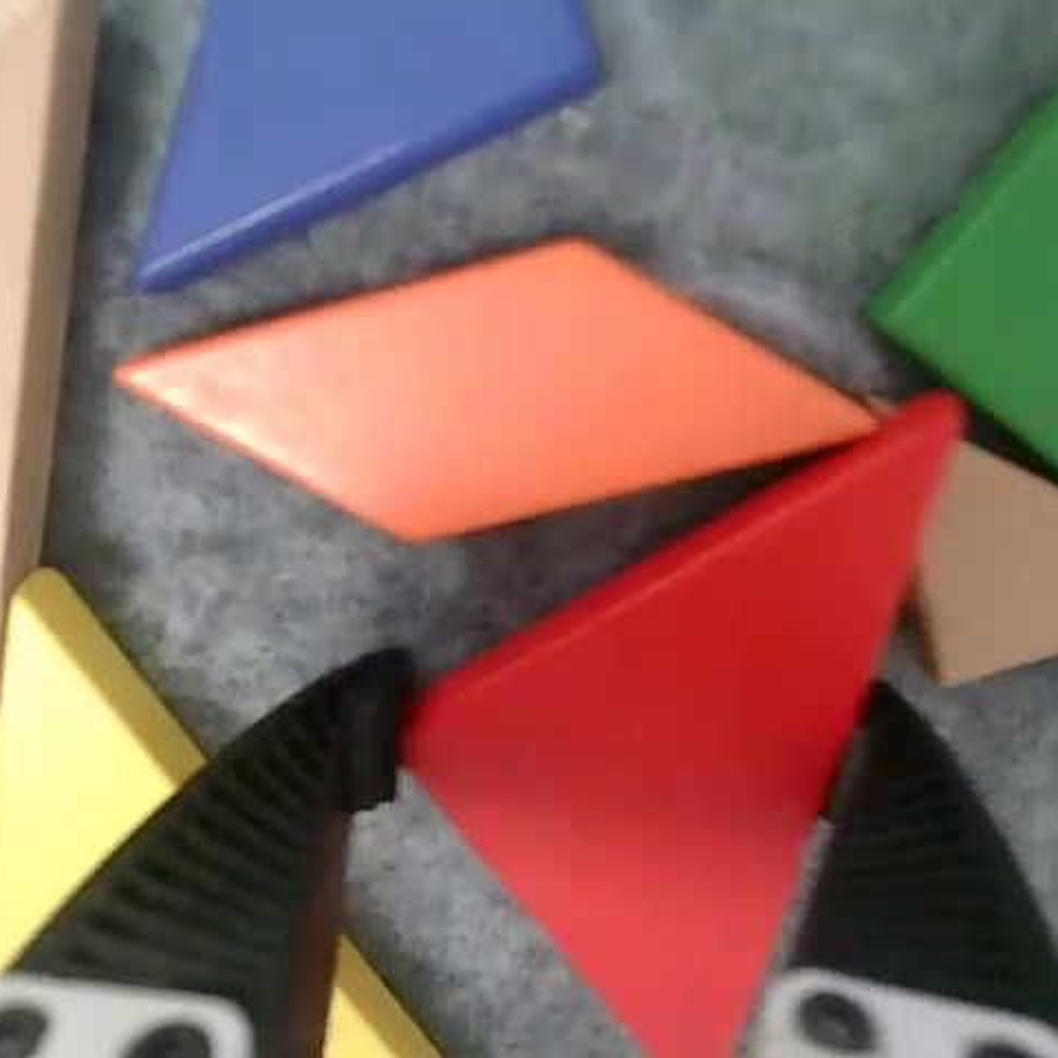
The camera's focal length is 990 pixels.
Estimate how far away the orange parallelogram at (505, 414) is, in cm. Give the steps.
Actual size ≈ 2.6 cm
Opposite edges: (470, 264), (530, 517)
Apparent size = √((530 - 470)² + (517 - 264)²) = 260 px
Distance = focal length · actual size / apparent size = 990 · 2.6 / 260 = 9.9 cm
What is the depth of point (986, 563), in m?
0.106
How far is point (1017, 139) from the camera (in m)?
0.096
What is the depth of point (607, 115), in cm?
9.8
